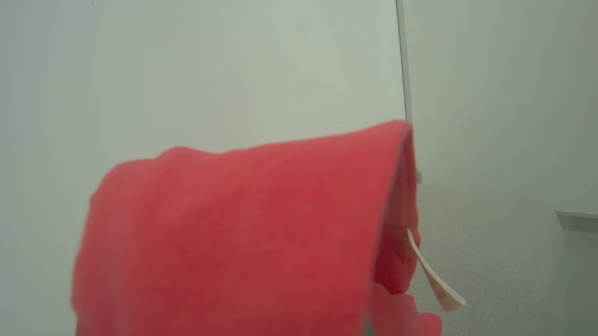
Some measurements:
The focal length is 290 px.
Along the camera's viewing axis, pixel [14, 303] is 38.2 centimeters out.
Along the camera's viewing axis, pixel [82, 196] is 43.9 centimeters out.
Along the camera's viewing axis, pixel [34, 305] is 39.8 centimeters out.
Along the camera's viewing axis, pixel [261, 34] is 65.3 centimeters out.
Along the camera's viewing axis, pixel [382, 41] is 99.9 centimeters out.
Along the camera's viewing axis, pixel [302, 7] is 72.8 centimeters out.
